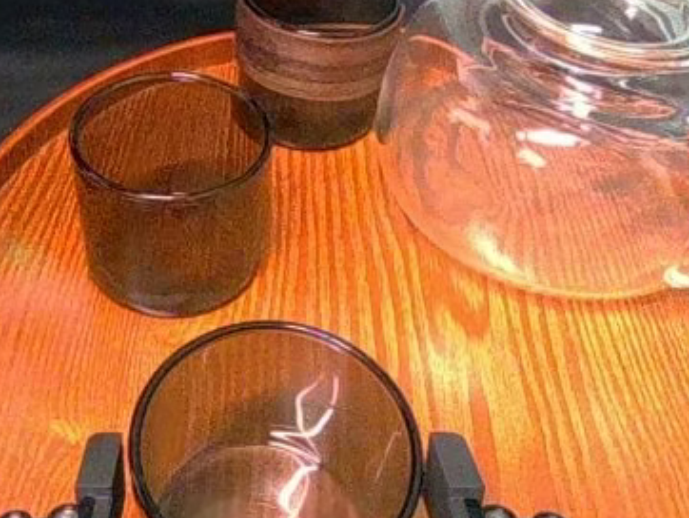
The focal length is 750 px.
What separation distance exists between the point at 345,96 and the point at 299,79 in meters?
0.021

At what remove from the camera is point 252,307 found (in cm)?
26.8

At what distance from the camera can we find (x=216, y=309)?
26.4 centimetres

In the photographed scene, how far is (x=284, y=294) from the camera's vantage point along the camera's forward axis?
0.900 ft

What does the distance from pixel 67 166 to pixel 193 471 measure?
0.517 ft

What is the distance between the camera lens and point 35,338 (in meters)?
0.245

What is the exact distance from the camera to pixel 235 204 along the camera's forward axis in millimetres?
235

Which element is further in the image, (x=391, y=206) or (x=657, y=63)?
(x=391, y=206)

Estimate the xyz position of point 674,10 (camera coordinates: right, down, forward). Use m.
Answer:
(0.104, -0.079, 0.247)

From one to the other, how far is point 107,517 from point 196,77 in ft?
0.533

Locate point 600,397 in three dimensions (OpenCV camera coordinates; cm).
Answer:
(8.4, 4.6, 26.2)

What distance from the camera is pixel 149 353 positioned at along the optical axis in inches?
9.76

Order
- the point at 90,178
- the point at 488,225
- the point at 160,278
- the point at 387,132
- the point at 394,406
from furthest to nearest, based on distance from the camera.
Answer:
the point at 387,132
the point at 488,225
the point at 160,278
the point at 90,178
the point at 394,406

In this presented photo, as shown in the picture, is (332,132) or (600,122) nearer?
(600,122)

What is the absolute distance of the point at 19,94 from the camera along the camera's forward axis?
339 millimetres

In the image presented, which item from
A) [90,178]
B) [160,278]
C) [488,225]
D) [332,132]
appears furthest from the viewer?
[332,132]

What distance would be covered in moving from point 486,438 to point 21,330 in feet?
0.516

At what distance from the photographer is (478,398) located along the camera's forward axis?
25.4 cm

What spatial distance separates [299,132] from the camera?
1.057ft

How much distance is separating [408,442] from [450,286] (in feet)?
0.374

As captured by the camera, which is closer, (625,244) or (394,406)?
(394,406)

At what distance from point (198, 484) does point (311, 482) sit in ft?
0.101

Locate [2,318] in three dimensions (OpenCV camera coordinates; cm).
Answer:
(-11.9, 2.1, 24.9)
